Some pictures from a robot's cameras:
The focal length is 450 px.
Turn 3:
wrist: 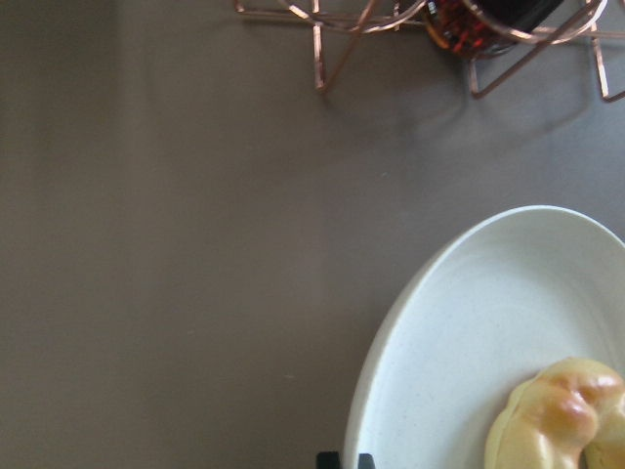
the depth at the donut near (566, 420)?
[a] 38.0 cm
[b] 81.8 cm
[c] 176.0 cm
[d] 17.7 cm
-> [d]
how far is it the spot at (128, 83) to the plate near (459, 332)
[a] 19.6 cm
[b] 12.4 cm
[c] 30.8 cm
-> [a]
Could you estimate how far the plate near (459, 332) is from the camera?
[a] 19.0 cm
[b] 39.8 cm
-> [a]
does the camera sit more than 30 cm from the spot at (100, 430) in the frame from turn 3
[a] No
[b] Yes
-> [a]
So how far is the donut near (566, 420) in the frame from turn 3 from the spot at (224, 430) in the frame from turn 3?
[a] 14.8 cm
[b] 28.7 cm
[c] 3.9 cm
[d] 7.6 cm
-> [a]
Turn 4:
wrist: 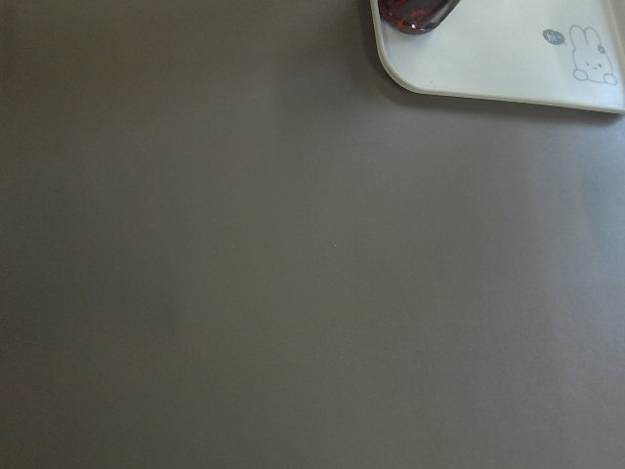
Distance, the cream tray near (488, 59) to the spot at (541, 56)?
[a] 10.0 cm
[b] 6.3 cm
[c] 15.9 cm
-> [b]
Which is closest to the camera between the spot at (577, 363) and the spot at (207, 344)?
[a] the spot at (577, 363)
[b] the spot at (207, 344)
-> [b]
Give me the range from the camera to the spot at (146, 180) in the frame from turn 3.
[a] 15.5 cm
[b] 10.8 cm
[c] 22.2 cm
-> [c]
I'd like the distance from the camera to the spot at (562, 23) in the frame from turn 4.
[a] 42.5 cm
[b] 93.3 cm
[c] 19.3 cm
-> [a]
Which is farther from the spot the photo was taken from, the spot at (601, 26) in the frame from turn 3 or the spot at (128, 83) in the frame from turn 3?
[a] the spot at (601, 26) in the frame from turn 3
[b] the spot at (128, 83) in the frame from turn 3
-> [a]
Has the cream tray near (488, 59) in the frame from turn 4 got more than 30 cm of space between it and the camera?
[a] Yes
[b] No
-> [a]
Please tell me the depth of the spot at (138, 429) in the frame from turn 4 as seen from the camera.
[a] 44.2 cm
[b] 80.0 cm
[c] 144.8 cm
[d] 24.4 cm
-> [d]
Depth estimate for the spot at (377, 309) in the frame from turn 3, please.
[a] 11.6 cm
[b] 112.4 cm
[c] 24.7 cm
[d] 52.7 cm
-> [c]
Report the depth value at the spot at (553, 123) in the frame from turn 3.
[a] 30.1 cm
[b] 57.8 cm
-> [a]
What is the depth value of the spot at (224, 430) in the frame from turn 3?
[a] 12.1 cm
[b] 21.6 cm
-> [b]
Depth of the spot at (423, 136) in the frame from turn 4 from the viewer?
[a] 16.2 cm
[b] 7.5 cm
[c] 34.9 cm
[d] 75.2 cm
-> [c]
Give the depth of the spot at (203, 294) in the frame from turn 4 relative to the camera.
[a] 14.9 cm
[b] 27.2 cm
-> [b]
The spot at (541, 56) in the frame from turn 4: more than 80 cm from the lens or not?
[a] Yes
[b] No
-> [b]
